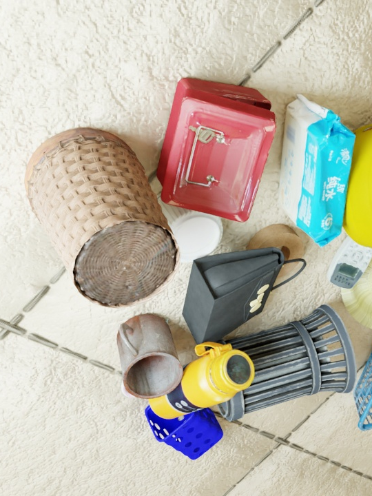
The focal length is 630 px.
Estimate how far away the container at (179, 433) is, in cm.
115.3
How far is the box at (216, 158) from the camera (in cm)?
84.4
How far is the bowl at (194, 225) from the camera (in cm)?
91.4
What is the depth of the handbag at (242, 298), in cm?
100.2
